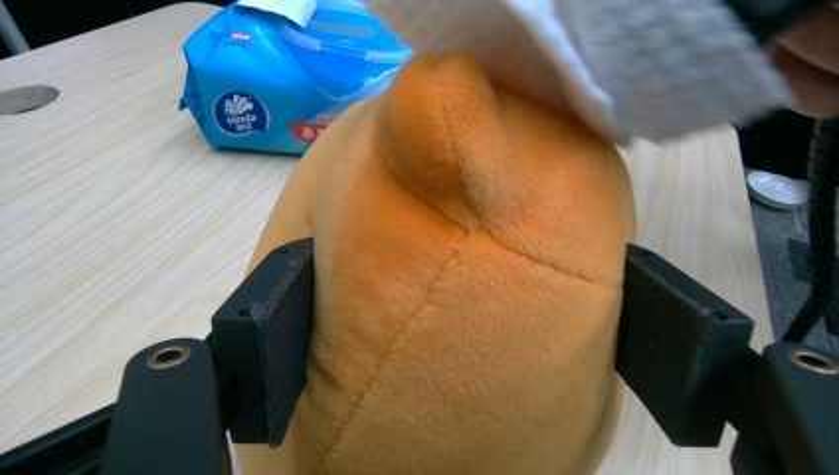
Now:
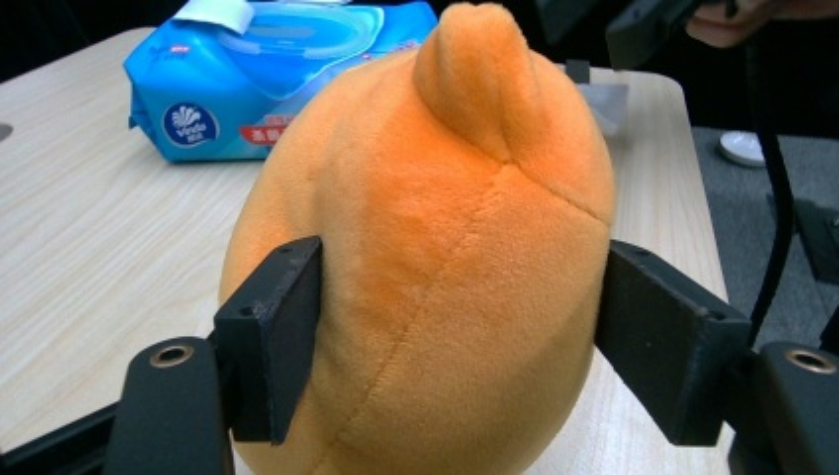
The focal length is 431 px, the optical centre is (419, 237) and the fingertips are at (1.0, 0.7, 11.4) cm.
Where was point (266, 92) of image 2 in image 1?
[323, 91]
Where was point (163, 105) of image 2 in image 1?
[216, 92]
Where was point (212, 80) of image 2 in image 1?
[270, 72]
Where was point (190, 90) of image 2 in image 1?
[246, 79]
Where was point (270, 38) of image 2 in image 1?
[331, 35]
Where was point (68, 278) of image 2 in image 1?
[107, 257]
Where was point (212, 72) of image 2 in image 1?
[271, 64]
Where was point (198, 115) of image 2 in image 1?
[251, 106]
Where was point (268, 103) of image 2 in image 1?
[323, 102]
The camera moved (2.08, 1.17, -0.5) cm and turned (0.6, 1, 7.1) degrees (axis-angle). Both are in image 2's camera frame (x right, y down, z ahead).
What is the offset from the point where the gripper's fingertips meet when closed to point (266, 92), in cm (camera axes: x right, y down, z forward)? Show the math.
In image 1: (323, 91)
Lens distortion: small
Corrected for the turn = (323, 91) rotated by (-0.6, -1, -7.1) degrees = (298, 109)
Shift in x = 298 - 266 = 32 px
Pixels from centre = 298 - 419 = -121 px
Depth = (focal length * move right - pixels from centre * move ahead) / shift = (431 * 2.08 - (-121) * (-0.5)) / 32 = (896.48 - 60.5) / 32 = 835.98 / 32 = 26.1 cm
Right of the camera ~ -9.4 cm
Down from the camera ~ -8.9 cm
From the fingertips = (right, down, depth) - fingertips = (-9.4, -8.9, 26.1) - (1.0, 0.7, 11.4) = (-10.4, -9.6, 14.7) cm
Is that point where the fingertips would close? no
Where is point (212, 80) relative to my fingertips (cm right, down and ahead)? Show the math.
In image 1: (270, 72)
Lens distortion: small
Corrected for the turn = (270, 72) rotated by (-0.6, -1, -7.1) degrees = (243, 96)
Shift in x = 243 - 212 = 31 px
Pixels from centre = 243 - 419 = -176 px
Depth = (focal length * move right - pixels from centre * move ahead) / shift = (431 * 2.08 - (-176) * (-0.5)) / 31 = (896.48 - 88) / 31 = 808.48 / 31 = 26.1 cm
Right of the camera = (x - centre x) * depth / focal length = (212 - 419) * 26.1 / 431 = -12.5 cm
Down from the camera = (y - centre y) * depth / focal length = (80 - 237) * 26.1 / 431 = -9.5 cm
From the fingertips = (right, down, depth) - fingertips = (-12.5, -9.5, 26.1) - (1.0, 0.7, 11.4) = (-13.5, -10.2, 14.7) cm
Is that point where the fingertips would close? no
